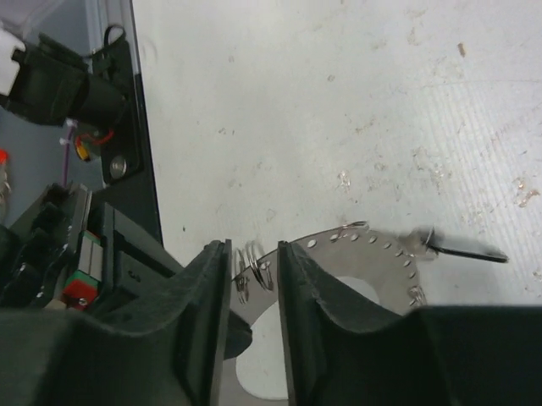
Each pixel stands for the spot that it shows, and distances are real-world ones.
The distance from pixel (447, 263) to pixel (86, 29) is 60 centimetres.
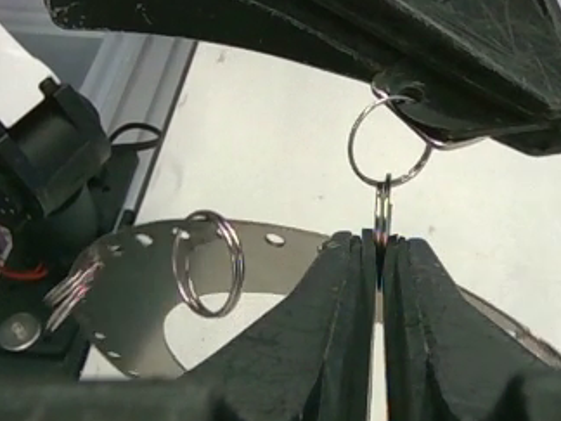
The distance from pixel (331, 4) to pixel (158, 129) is 58 centimetres.
